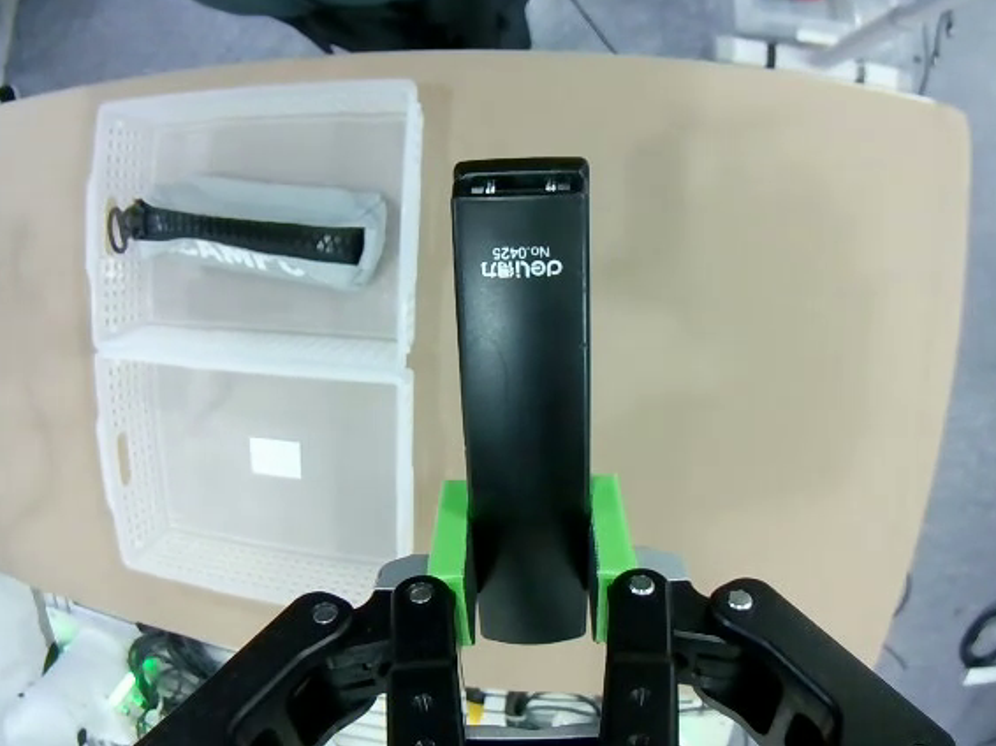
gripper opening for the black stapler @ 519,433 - 2.4 cm.
